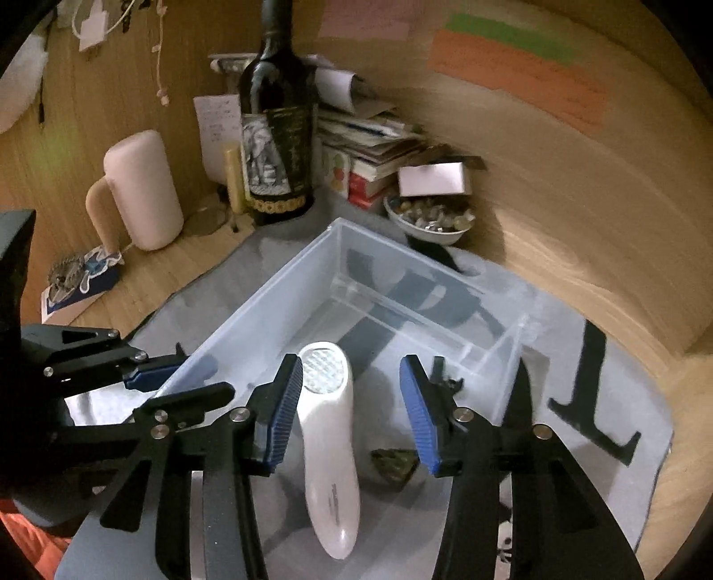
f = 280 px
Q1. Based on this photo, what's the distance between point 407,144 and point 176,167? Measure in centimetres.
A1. 31.9

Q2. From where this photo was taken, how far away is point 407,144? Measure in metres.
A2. 0.277

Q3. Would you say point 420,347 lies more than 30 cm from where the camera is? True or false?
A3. False.

